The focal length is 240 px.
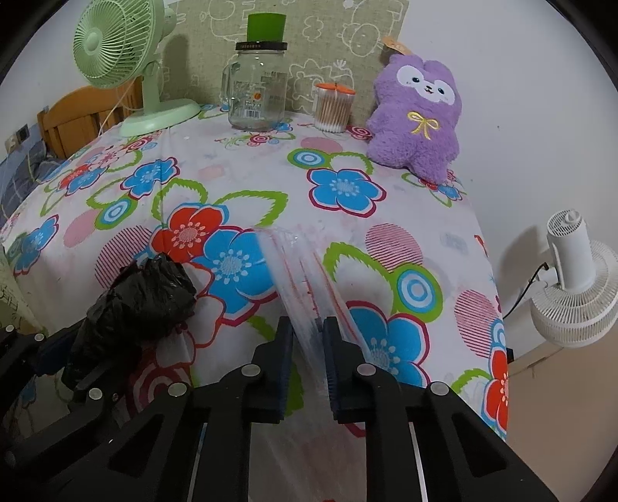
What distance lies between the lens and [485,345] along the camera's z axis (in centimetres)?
14.3

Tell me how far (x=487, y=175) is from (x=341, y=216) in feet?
1.322

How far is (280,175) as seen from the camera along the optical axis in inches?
9.25

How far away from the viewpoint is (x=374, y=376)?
0.073 meters

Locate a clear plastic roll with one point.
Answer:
[301,278]

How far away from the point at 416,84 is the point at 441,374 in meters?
0.339

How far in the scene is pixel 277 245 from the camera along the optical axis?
163 mm

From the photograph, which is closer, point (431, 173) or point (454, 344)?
point (454, 344)

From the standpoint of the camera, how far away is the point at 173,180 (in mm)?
214

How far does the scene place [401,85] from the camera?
23.6 centimetres

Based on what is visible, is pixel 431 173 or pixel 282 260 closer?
pixel 282 260

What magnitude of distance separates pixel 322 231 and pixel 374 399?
144mm

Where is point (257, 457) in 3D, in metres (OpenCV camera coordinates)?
(-0.025, 0.097, 0.089)

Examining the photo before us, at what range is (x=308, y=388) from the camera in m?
0.116

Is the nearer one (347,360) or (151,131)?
(347,360)

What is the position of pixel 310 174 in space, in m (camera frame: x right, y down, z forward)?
(0.004, -0.097, 0.244)

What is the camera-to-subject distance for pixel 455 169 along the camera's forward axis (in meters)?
0.387

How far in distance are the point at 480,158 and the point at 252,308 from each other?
491 millimetres
